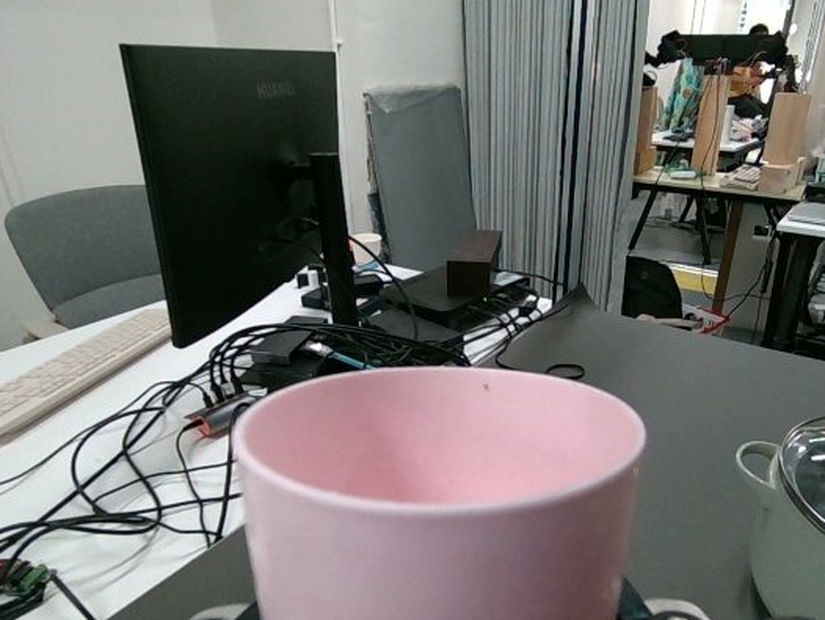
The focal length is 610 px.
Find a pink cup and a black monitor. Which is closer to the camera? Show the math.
Pink cup: at (438, 509), depth ~ 8.0 cm
Black monitor: at (236, 124), depth ~ 74.4 cm
Comparison: 8.0 < 74.4
Answer: pink cup
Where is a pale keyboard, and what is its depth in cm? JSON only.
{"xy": [19, 402], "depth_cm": 83.7}
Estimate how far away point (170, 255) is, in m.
0.662
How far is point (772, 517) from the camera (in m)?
0.521
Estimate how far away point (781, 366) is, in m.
0.990
